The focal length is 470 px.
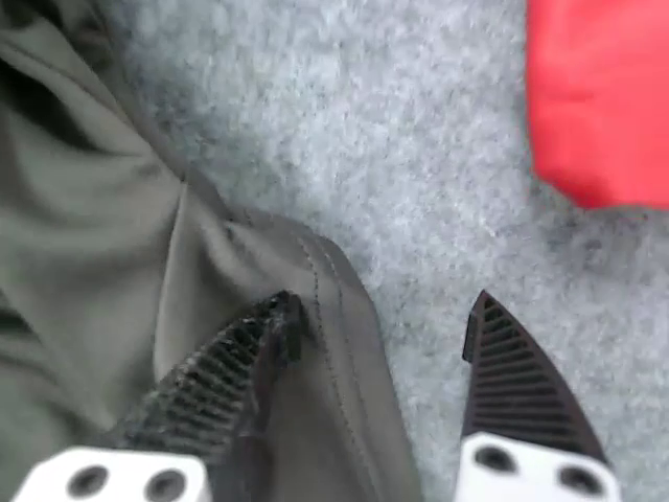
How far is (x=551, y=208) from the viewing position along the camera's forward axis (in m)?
0.137

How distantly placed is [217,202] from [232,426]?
2.38 inches

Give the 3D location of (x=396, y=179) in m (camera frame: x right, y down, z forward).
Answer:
(0.019, -0.018, 0.132)

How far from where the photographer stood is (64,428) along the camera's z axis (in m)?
0.116

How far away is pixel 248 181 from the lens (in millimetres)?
129

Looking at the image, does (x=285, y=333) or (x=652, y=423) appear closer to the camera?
(x=285, y=333)

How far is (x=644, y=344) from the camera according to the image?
14.2cm

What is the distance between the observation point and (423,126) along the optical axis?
13.2 centimetres

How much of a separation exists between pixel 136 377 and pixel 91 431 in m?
0.018

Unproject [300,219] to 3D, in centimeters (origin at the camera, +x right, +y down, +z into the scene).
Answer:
(-0.8, -0.7, 13.1)

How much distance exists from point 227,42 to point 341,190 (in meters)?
0.049

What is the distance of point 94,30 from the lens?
0.380 ft

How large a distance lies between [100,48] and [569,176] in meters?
0.114

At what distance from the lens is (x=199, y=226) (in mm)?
121

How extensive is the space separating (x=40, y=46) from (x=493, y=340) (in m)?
0.124

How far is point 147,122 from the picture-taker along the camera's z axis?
4.84 inches

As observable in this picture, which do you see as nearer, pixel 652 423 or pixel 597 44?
pixel 597 44

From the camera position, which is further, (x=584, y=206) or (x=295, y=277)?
(x=295, y=277)

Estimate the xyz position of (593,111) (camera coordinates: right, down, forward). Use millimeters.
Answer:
(58, -29, 104)

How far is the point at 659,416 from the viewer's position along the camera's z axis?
0.144 m

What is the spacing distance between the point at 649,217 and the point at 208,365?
13.0 cm
